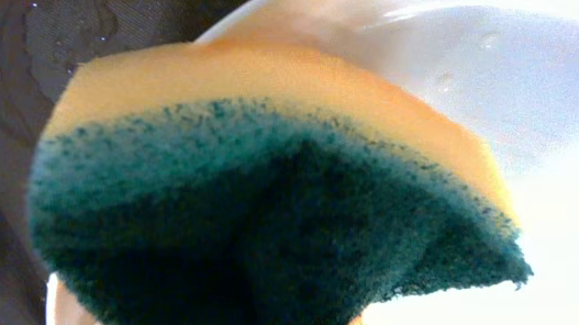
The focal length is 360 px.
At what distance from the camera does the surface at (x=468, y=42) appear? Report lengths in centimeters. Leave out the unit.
8.0
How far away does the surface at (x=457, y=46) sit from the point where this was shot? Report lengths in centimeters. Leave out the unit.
8.0
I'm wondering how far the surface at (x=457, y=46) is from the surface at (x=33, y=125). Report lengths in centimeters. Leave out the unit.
9.6
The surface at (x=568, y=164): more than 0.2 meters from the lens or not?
no
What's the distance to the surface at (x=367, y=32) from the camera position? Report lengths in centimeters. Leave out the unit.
7.7
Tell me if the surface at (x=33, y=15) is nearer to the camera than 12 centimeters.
yes
